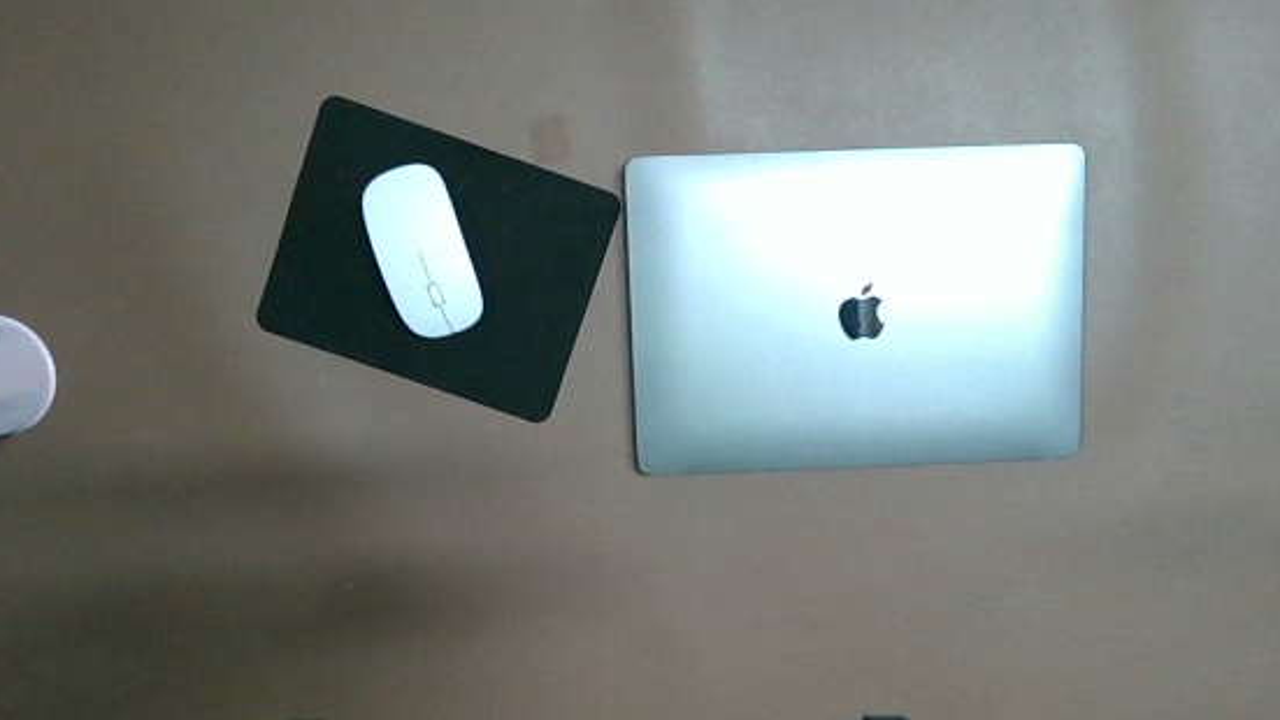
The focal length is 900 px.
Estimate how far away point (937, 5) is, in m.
0.580
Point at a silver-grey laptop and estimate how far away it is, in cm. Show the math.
Position in the image: (844, 307)
Edge pixels: (631, 316), (1082, 302)
Apparent span = √((1082 - 631)² + (316 - 302)²) = 451 px
Real span ≈ 30.1 cm
Depth = focal length · real span / apparent span = 900 · 30.1 / 451 = 60.1 cm
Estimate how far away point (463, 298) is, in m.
0.585
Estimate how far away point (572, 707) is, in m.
0.635
